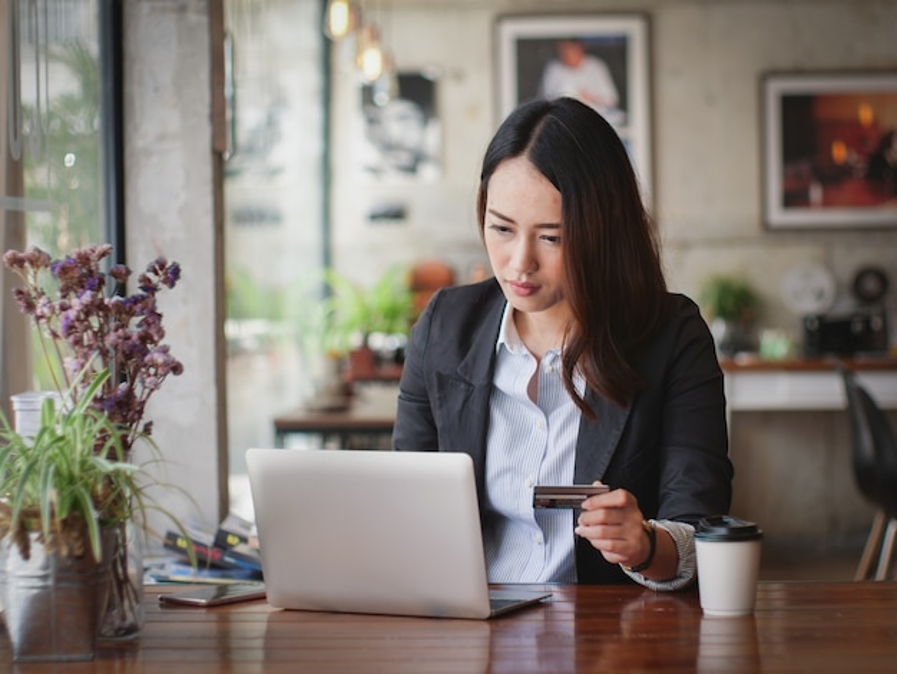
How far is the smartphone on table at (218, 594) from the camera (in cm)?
205.4
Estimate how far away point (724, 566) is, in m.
1.85
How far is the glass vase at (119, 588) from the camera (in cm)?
174.7
